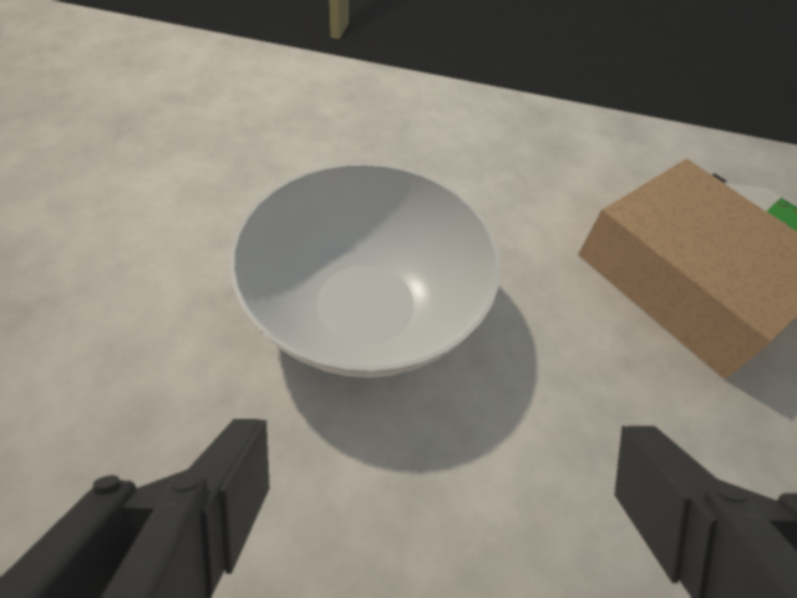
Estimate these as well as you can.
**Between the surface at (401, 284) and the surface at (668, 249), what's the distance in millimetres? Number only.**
218

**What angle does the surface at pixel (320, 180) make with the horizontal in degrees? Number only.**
76

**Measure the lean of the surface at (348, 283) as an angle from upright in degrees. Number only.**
90

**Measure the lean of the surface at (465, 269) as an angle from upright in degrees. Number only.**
34

